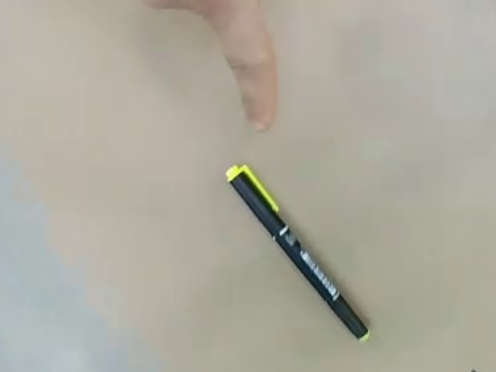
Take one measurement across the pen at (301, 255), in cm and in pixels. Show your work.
Physical span: about 13.4 cm
Edges: (232, 166), (366, 338)
Span in pixels = sqrt((366 - 232)^2 + (338 - 166)^2) = 218 px
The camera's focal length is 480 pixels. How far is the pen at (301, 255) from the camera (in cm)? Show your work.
Depth = focal length * physical span / span in pixels = 480 * 13.4 / 218 = 29.5 cm
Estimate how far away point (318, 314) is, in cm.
30.5
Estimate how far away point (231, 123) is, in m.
0.275
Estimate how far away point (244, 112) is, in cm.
27.2
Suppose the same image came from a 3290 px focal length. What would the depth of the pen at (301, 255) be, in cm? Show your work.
Depth = focal length * physical span / span in pixels = 3290 * 13.4 / 218 = 202.2 cm
